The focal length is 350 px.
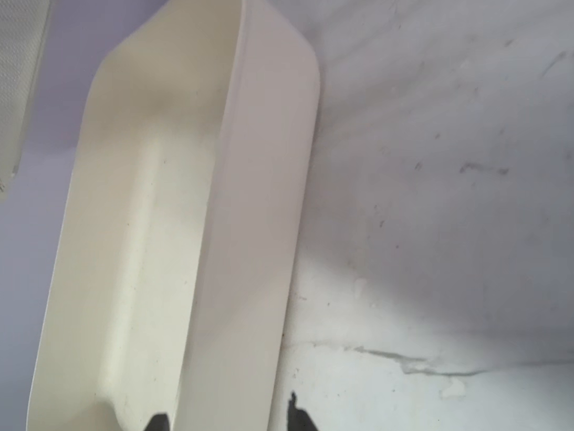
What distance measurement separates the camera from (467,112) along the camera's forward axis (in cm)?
17.5

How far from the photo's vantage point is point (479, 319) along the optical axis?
6.13 inches

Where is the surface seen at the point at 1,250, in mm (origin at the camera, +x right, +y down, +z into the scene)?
(-349, 40, 377)

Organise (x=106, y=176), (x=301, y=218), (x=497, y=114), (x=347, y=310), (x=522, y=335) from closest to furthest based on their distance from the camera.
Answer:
(x=522, y=335), (x=497, y=114), (x=347, y=310), (x=301, y=218), (x=106, y=176)

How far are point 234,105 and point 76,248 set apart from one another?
25.7 centimetres

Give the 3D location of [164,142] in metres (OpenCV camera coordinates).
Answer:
(-0.129, -0.071, 0.353)

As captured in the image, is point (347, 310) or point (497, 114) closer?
point (497, 114)

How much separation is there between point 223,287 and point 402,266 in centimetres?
8.5

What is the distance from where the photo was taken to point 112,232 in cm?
34.7

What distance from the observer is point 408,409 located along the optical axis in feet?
0.540

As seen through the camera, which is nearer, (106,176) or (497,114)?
(497,114)

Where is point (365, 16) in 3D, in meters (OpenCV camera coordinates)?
(0.042, -0.107, 0.221)

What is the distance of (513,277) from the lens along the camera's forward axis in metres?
0.152

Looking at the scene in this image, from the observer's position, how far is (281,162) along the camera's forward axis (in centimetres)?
19.8

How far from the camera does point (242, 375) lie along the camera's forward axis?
0.596 ft

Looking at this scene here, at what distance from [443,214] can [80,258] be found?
1.052ft

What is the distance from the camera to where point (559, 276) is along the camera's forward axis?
0.144 meters

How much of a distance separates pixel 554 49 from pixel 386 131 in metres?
0.067

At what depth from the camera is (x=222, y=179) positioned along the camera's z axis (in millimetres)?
162

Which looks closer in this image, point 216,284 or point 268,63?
point 216,284

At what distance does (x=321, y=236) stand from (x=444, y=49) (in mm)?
103

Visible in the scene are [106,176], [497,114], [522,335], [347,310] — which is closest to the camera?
[522,335]

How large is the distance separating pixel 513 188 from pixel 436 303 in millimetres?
52
